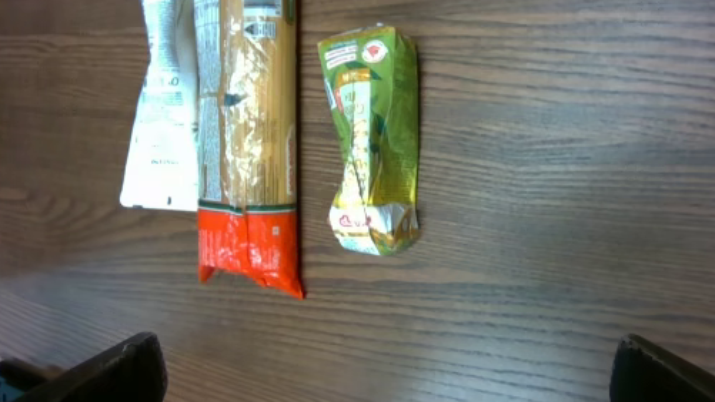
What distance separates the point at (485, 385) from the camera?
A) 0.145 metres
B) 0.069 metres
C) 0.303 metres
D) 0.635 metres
C)

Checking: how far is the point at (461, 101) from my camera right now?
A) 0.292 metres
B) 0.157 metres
A)

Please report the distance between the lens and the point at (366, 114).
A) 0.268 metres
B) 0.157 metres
A)

